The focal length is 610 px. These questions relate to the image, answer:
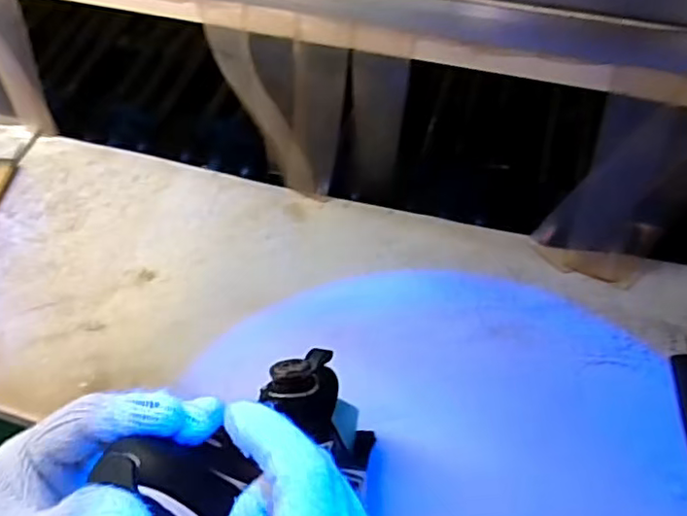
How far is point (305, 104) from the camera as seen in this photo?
55.3cm

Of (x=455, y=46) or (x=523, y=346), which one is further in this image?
(x=523, y=346)

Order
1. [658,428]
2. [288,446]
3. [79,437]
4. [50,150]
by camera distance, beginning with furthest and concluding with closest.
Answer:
1. [50,150]
2. [658,428]
3. [79,437]
4. [288,446]

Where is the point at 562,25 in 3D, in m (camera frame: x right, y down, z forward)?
(0.152, -0.162, 0.420)

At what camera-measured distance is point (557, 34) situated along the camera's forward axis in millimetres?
425

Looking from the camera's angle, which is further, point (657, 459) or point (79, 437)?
point (657, 459)

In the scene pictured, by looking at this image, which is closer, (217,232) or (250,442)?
(250,442)

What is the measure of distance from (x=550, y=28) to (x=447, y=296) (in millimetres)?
246

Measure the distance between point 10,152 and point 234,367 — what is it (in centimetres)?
39.7

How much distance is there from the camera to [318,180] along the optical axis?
0.627 meters

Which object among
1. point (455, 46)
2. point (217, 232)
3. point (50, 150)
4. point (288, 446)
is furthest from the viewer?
point (50, 150)

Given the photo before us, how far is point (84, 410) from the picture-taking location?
30.3 centimetres

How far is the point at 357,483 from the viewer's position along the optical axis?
16.97 inches

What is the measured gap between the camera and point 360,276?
0.574 meters

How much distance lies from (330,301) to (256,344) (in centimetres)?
7.7

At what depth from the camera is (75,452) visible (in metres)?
0.303

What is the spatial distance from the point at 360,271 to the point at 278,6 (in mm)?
250

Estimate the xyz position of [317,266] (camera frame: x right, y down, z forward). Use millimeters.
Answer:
(-26, 8, 599)

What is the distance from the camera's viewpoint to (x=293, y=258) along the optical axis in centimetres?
60.6

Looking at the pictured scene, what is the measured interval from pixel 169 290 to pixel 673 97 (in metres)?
0.456

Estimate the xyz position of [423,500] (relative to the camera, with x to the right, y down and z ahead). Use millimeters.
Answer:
(63, 192, 484)

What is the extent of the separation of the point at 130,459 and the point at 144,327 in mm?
307

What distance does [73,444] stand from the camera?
11.93 inches
